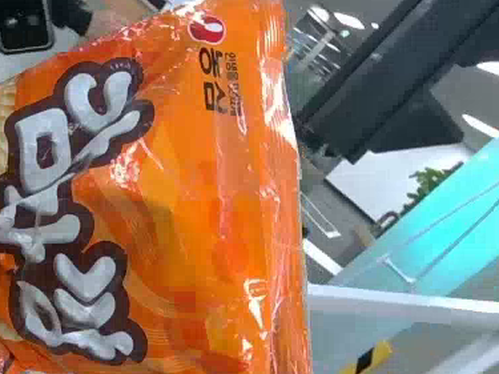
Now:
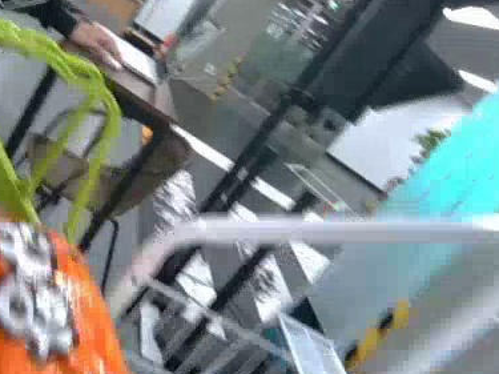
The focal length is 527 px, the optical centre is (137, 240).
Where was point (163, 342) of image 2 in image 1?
hidden
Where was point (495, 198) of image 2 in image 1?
[487, 248]
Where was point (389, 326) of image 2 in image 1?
[367, 367]
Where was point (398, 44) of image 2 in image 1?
[404, 90]
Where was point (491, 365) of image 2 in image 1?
out of view
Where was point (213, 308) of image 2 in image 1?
hidden
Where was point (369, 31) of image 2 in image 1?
[376, 73]
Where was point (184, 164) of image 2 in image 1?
hidden
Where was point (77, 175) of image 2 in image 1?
hidden
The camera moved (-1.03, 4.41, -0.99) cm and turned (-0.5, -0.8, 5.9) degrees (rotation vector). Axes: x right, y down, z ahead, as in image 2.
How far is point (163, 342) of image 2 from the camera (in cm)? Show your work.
Same point in image 1: hidden, so can't triangulate
Estimated depth: about 223.5 cm
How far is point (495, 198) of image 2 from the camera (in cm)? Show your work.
Same point in image 1: (487, 248)
Lens distortion: too large to triangulate
Estimated depth: about 176.5 cm
